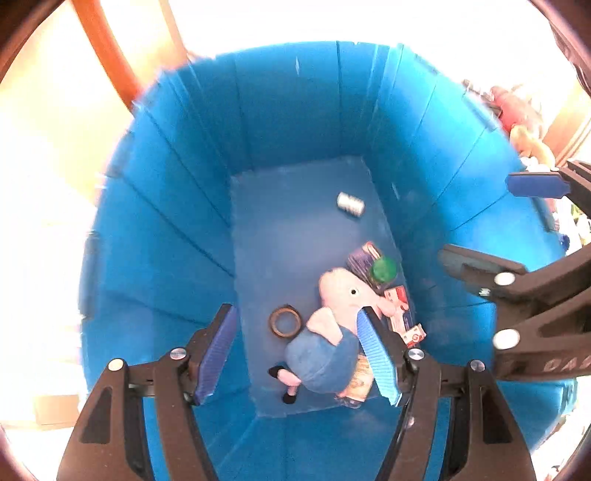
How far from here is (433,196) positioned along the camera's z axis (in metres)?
0.276

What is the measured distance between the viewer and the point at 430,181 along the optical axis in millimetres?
275

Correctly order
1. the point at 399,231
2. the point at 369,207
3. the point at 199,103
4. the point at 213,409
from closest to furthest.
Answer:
the point at 213,409, the point at 199,103, the point at 399,231, the point at 369,207

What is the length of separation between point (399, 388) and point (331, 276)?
0.274 m

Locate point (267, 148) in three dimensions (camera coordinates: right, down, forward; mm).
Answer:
(-57, -208, 435)

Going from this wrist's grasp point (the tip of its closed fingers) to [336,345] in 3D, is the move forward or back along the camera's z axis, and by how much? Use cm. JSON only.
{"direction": "forward", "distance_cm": 15.1}

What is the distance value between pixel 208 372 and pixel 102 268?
123mm

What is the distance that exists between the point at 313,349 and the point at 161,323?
7.69 inches

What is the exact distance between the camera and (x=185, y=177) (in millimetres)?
277

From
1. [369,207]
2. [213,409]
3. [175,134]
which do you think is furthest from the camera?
[369,207]

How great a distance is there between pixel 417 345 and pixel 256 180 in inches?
18.60

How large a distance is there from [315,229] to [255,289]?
162 millimetres

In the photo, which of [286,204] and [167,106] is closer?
[167,106]

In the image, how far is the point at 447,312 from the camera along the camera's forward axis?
0.270 meters

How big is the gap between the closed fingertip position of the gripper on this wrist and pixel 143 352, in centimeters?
13.5

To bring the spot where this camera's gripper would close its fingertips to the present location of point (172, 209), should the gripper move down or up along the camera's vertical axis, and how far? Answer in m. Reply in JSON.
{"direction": "up", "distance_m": 0.082}

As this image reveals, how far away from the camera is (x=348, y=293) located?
0.318m

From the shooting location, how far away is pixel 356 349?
294mm

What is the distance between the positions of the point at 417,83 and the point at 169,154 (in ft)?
1.177

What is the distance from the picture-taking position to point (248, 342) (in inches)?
14.62

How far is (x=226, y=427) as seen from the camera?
220mm

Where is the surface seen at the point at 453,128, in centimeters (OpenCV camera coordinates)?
(19.5, -14.8, 19.9)

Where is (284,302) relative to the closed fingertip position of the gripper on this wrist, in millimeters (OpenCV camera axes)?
(-18, 59, 263)

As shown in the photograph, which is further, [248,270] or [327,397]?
[248,270]

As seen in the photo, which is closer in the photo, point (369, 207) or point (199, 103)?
point (199, 103)

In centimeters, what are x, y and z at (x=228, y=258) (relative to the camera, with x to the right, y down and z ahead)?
(-11.9, 1.5, 39.3)

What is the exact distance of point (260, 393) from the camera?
1.103 ft
